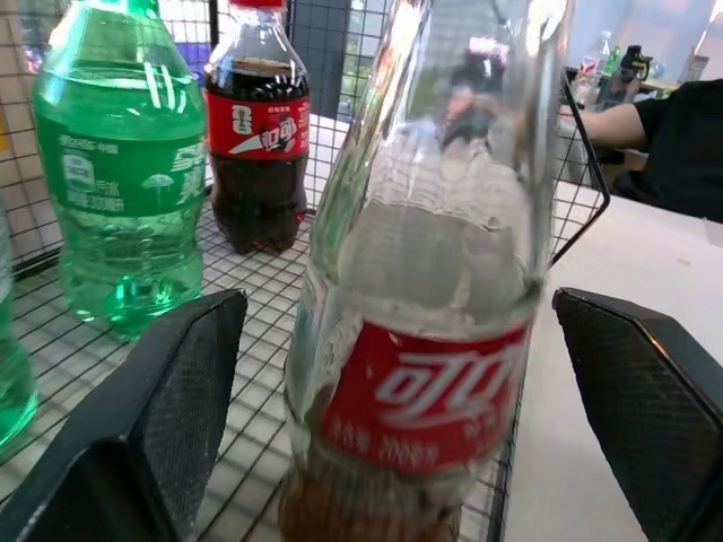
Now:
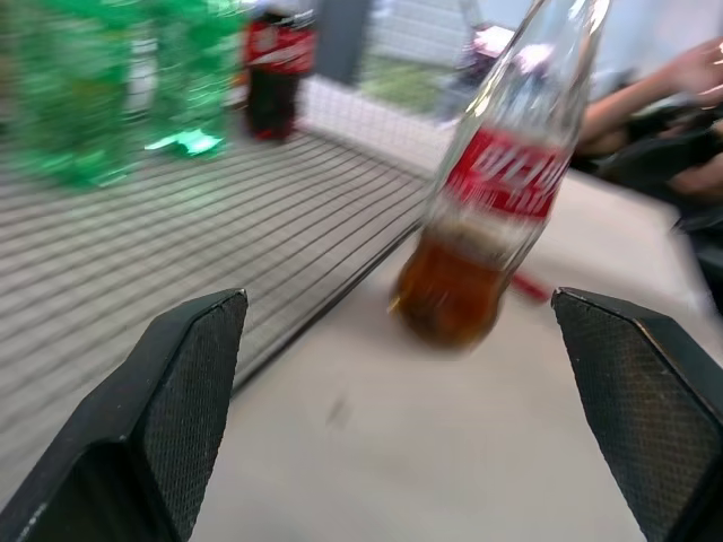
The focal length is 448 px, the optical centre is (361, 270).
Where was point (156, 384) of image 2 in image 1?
on the gripper
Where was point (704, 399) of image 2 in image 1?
on the gripper
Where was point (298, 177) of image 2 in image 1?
hidden
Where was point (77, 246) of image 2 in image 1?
out of view
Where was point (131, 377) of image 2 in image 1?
on the gripper
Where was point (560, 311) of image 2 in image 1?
on the gripper
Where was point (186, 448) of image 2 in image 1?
on the gripper
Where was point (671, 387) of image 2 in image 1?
on the gripper
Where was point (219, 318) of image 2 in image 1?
on the gripper
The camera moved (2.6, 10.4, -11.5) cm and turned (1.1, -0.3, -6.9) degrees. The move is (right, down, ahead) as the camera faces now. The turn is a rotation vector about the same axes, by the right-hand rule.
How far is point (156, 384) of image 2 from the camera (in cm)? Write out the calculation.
Same point in image 1: it moves with the camera, so can't triangulate
Depth ≈ 6.2 cm
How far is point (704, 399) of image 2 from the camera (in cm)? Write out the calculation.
Same point in image 1: it moves with the camera, so can't triangulate
Depth ≈ 6.0 cm
